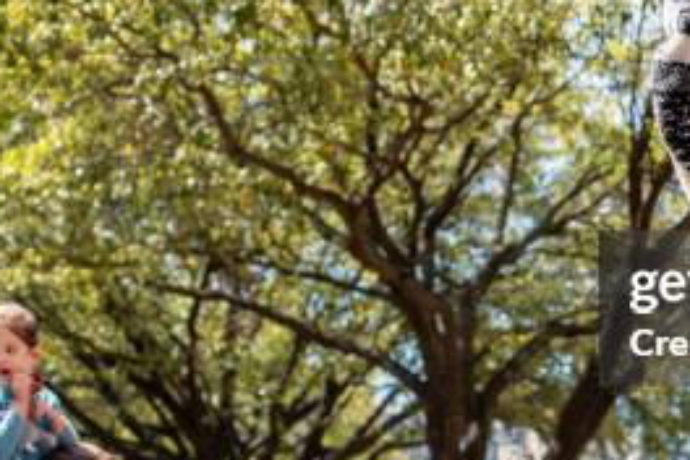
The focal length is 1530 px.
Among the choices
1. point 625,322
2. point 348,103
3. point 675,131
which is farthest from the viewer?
point 348,103

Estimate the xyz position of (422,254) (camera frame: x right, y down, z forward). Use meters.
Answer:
(0.85, 0.27, 16.91)

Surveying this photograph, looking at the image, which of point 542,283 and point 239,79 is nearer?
point 239,79

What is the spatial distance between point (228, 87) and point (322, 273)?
4365mm

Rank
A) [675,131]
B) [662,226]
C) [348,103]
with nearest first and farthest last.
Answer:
[675,131]
[348,103]
[662,226]

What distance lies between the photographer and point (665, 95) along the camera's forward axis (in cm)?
226

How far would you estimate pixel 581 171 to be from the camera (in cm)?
1773

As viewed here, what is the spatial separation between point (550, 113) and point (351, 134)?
248 centimetres

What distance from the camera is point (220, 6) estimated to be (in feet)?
45.4

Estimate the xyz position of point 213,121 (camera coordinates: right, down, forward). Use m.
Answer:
(-1.26, -1.04, 14.70)

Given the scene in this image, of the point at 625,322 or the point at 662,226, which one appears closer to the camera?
the point at 625,322

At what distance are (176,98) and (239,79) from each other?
63 cm

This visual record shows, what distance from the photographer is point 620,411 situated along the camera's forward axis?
20.7 metres

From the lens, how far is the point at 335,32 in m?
14.1

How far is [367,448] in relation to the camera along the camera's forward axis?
2467 centimetres

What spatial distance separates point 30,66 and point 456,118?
408cm

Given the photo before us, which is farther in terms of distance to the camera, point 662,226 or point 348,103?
point 662,226

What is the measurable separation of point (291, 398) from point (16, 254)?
31.1 feet

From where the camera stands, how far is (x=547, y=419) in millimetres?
20939

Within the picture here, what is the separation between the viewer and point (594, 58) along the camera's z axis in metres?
14.8

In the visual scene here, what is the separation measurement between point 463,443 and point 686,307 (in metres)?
12.6

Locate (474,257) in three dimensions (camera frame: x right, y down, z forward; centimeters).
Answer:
(165, 35, 1949)

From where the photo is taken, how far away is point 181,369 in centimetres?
2308
